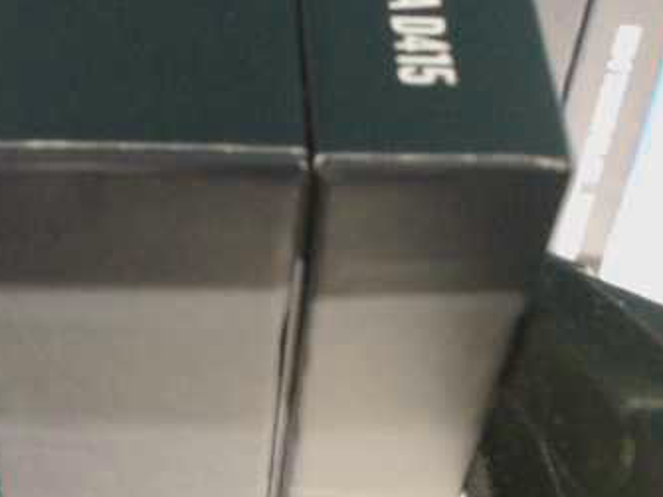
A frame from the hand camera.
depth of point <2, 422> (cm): 11.4
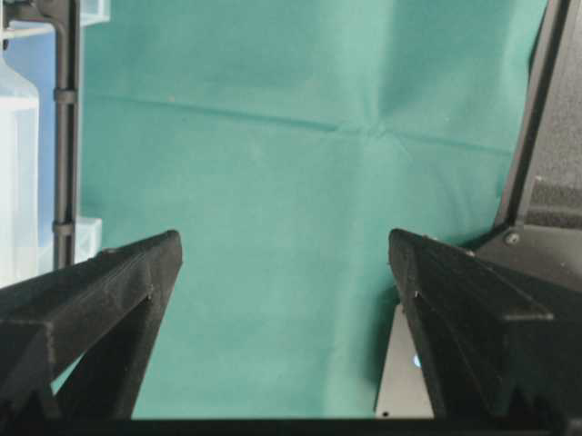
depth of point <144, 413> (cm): 42.1
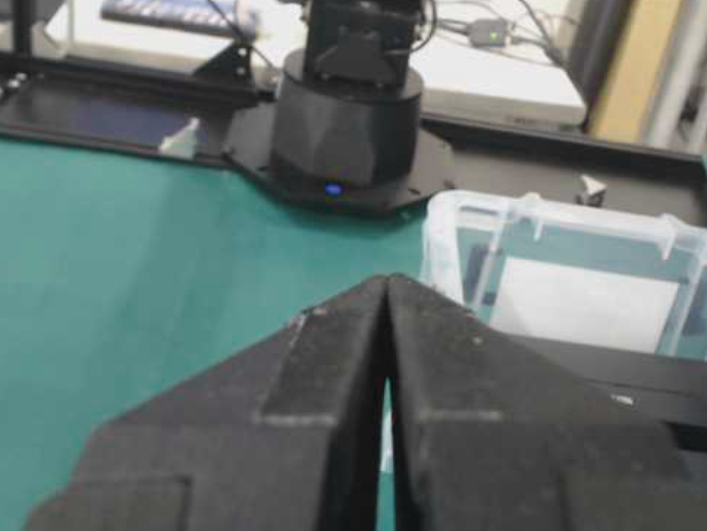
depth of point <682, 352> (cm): 51.1
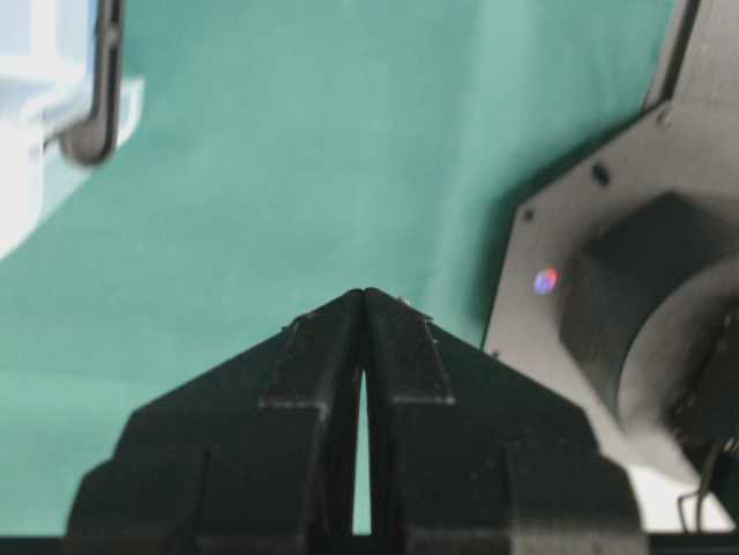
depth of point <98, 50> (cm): 24.7
